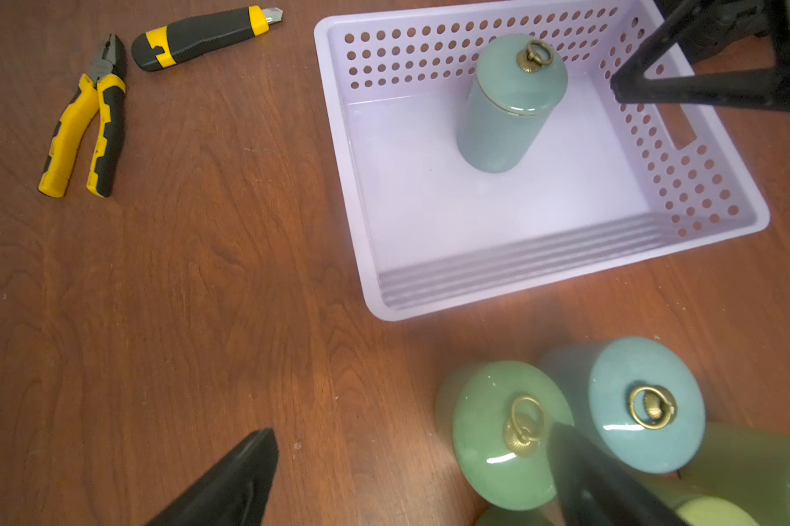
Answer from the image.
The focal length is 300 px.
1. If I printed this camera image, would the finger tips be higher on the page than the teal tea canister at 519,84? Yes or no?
no
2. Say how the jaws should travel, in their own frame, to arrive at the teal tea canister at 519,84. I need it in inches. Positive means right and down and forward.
(3.4, -4.2, 8.7)
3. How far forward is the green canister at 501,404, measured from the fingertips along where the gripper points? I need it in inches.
2.5
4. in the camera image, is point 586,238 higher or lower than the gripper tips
higher
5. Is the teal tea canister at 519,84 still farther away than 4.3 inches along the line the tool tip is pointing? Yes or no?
yes
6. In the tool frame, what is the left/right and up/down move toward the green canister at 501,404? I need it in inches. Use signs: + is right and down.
(2.1, 2.4)
